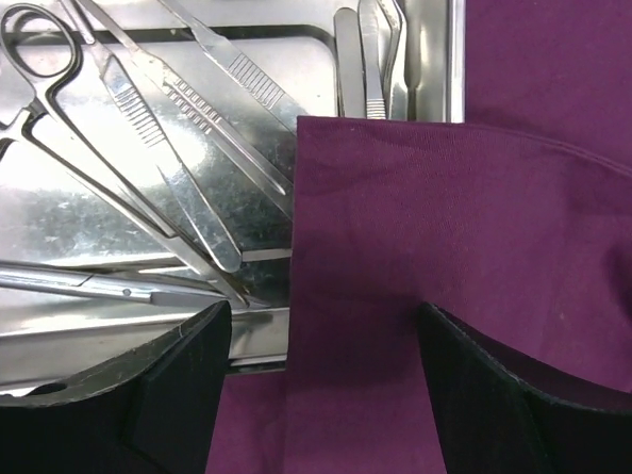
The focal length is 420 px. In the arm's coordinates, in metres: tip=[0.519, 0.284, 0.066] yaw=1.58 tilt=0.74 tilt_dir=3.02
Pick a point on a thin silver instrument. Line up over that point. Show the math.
Thin silver instrument: at (218, 48)
Going straight down, the gripper lands at: (323, 312)
Gap right in the image ~ -0.039 m
Gap up in the image ~ 0.099 m
Image right, in the arm's axes = (cos(yaw), sin(yaw)) = (cos(1.58), sin(1.58)) = (-0.009, 1.000)
Image up, in the arm's axes = (-sin(yaw), cos(yaw)) = (-1.000, -0.009)
Move = gap right * image right + gap up * image up = -0.039 * (-0.009, 1.000) + 0.099 * (-1.000, -0.009) = (-0.099, -0.040) m
Goal = tip + move = (0.519, 0.284) + (-0.099, -0.040) = (0.420, 0.244) m
Distance to move = sqrt((-0.099)**2 + (-0.040)**2) = 0.107 m
Already lined up (within 0.02 m)? 0.107 >= 0.02, so no
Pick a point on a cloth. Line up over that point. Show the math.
Cloth: at (512, 218)
Going straight down, the gripper lands at: (323, 312)
Gap right in the image ~ 0.066 m
Gap up in the image ~ 0.033 m
Image right, in the arm's axes = (cos(yaw), sin(yaw)) = (cos(1.58), sin(1.58)) = (-0.009, 1.000)
Image up, in the arm's axes = (-sin(yaw), cos(yaw)) = (-1.000, -0.009)
Move = gap right * image right + gap up * image up = 0.066 * (-0.009, 1.000) + 0.033 * (-1.000, -0.009) = (-0.034, 0.066) m
Goal = tip + move = (0.519, 0.284) + (-0.034, 0.066) = (0.485, 0.350) m
Distance to move = sqrt((-0.034)**2 + 0.066**2) = 0.074 m
Already lined up (within 0.02 m)? 0.074 >= 0.02, so no
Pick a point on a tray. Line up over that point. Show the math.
Tray: at (38, 338)
Going straight down, the gripper lands at: (323, 312)
Gap right in the image ~ -0.118 m
Gap up in the image ~ -0.018 m
Image right, in the arm's axes = (cos(yaw), sin(yaw)) = (cos(1.58), sin(1.58)) = (-0.009, 1.000)
Image up, in the arm's axes = (-sin(yaw), cos(yaw)) = (-1.000, -0.009)
Move = gap right * image right + gap up * image up = -0.118 * (-0.009, 1.000) + (-0.018) * (-1.000, -0.009) = (0.019, -0.118) m
Goal = tip + move = (0.519, 0.284) + (0.019, -0.118) = (0.538, 0.166) m
Distance to move = sqrt(0.019**2 + (-0.118)**2) = 0.120 m
Already lined up (within 0.02 m)? 0.120 >= 0.02, so no
